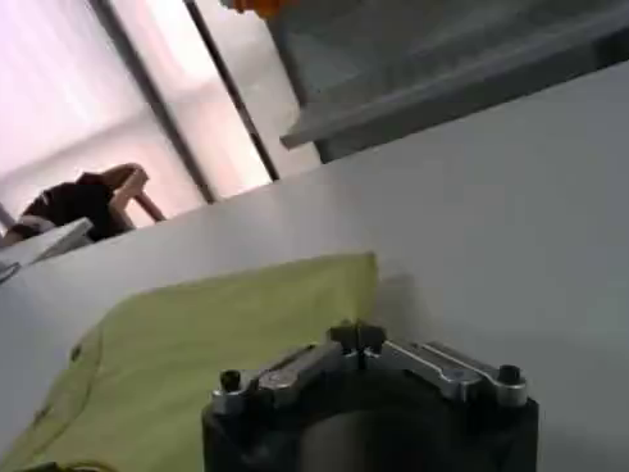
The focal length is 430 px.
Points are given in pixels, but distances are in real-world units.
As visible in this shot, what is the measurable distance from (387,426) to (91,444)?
0.797 ft

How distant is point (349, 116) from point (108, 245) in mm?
644

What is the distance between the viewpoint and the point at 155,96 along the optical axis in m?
1.846

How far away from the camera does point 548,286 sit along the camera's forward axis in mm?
227

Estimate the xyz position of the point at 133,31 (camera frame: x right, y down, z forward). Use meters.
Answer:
(-0.707, -0.802, 1.730)

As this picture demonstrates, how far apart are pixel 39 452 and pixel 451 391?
30.2 centimetres

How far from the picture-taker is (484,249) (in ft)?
0.920

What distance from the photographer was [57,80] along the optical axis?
1.936 metres

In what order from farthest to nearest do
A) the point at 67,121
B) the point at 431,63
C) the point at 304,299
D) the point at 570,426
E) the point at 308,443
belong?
the point at 67,121, the point at 431,63, the point at 304,299, the point at 570,426, the point at 308,443

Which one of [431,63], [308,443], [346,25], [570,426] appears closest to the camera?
[308,443]

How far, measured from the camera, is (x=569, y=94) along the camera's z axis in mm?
444

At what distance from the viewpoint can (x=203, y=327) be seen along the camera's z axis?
334 mm

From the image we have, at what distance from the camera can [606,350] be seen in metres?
0.180

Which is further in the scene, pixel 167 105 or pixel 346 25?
pixel 167 105

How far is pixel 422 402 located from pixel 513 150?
32.7cm

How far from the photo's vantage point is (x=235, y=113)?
1.797m

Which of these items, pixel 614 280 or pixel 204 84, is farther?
pixel 204 84

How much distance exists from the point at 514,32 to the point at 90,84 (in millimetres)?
1708

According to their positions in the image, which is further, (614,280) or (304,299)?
(304,299)

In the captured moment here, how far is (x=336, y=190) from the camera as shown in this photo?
0.491 m

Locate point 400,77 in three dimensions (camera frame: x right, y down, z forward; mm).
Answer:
(237, -434, 1158)

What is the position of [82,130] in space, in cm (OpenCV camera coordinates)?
(-106.7, -48.6, 204.1)

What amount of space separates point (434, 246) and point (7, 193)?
8.734ft
